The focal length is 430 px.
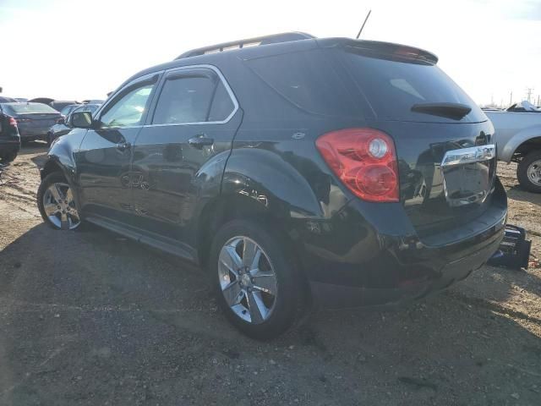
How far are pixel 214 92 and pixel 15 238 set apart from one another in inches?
122

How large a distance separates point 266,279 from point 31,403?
1.37 m

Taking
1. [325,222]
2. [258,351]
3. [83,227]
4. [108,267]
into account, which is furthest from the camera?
[83,227]

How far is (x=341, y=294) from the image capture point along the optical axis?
7.46ft

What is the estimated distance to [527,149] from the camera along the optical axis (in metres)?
8.00

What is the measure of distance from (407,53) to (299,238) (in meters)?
1.46

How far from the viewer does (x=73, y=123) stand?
4145mm

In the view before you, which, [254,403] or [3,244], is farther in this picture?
[3,244]

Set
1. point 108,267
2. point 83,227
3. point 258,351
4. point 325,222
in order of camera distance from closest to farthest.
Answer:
1. point 325,222
2. point 258,351
3. point 108,267
4. point 83,227

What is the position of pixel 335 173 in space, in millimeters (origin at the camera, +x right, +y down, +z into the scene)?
(327, -147, 2176)

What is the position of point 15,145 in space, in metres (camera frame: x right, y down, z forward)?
(-5.92, -1.32, 10.00)

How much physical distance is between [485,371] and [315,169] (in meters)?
1.54

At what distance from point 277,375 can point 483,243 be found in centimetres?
142

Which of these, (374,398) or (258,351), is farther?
(258,351)

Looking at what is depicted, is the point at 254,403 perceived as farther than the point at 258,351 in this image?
No

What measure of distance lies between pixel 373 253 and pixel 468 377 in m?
1.01

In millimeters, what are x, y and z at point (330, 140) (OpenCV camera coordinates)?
(305, -318, 2207)

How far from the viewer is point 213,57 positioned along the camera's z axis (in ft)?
10.0

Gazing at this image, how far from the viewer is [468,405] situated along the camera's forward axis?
221cm

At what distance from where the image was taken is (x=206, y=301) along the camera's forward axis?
3301 mm

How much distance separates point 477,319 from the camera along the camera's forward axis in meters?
3.05

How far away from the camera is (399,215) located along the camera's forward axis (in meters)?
2.14

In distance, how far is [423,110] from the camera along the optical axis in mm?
2434
